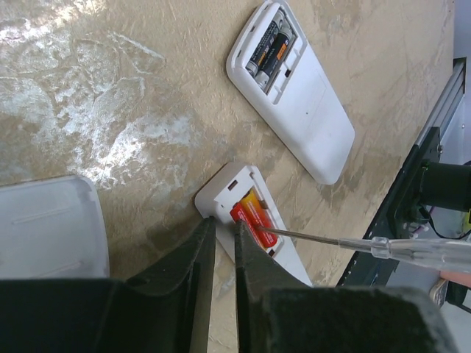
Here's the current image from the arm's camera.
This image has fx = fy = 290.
- From the wrist camera, does the screwdriver show up left or right of the gripper?
- In this image, the screwdriver sits on the gripper's right.
- Report the depth value at the screwdriver.
- In camera coordinates, the screwdriver has a depth of 4.4 in.
